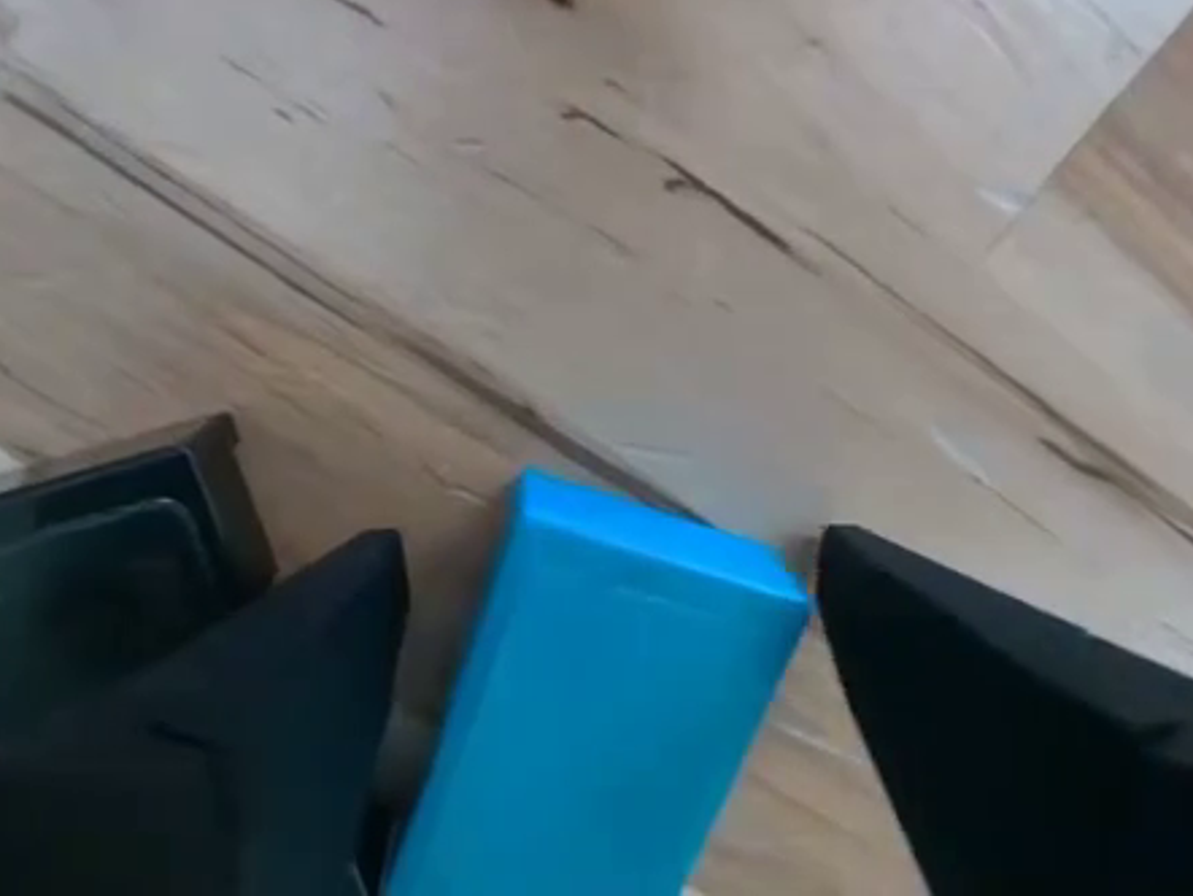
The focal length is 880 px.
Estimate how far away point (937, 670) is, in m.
0.080
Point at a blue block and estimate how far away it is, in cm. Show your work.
Location: (643, 622)
Edge pixels: (459, 681), (737, 770)
Size in pixels = sqrt((737 - 459)^2 + (770 - 681)^2) = 292 px
Actual size ≈ 3.3 cm
Distance from the camera = focal length * actual size / size in pixels = 880 * 3.3 / 292 = 9.9 cm
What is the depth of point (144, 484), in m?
0.089
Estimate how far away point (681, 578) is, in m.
0.092
